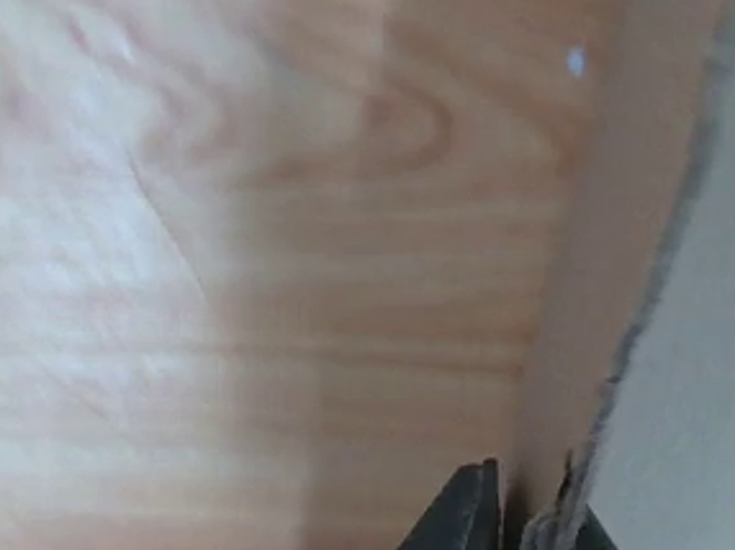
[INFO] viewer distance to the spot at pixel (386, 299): 15.0 centimeters
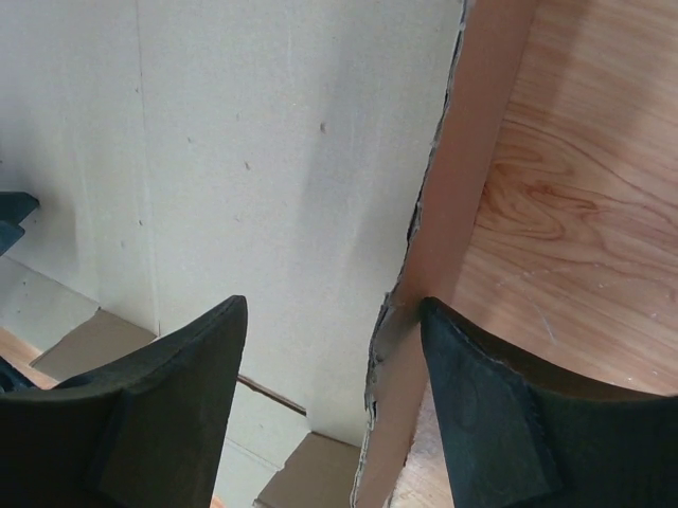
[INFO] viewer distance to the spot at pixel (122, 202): 25.8 centimeters
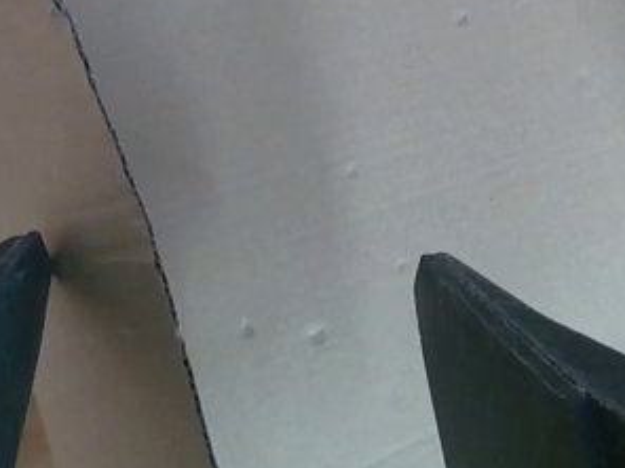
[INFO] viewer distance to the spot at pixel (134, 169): 17.9 centimeters
